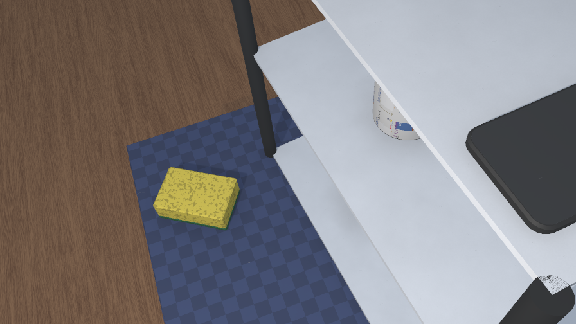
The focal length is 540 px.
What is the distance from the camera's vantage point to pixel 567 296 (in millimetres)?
258

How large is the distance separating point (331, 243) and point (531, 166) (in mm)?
500

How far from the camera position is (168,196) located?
0.80m

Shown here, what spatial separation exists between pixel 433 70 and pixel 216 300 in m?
0.51

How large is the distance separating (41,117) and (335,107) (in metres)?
1.47

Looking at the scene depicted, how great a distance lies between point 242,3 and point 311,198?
32.4 centimetres

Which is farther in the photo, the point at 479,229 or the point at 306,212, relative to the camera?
the point at 306,212

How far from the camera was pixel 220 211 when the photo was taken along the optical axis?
2.559ft

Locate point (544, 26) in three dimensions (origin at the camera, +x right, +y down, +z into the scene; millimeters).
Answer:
(169, -90, 355)

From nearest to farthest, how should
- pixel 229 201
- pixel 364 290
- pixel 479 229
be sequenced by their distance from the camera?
1. pixel 479 229
2. pixel 364 290
3. pixel 229 201

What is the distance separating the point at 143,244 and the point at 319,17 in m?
1.01

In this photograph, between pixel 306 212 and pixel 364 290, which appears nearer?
pixel 364 290

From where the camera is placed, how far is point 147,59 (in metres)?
1.90

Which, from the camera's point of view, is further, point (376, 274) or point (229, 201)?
point (229, 201)

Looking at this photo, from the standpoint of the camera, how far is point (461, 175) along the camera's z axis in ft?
0.98

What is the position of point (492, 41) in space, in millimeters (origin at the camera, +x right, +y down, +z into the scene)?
(134, -79, 351)

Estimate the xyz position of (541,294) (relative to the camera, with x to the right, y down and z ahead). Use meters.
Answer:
(0.122, 0.064, 0.259)

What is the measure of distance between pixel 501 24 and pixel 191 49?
1655 millimetres

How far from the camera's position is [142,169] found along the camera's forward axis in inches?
34.57

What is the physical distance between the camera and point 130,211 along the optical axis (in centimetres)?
156.7

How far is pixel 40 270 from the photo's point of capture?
1.49 meters

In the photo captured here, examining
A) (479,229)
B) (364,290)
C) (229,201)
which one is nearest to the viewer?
(479,229)

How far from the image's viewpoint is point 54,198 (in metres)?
1.61
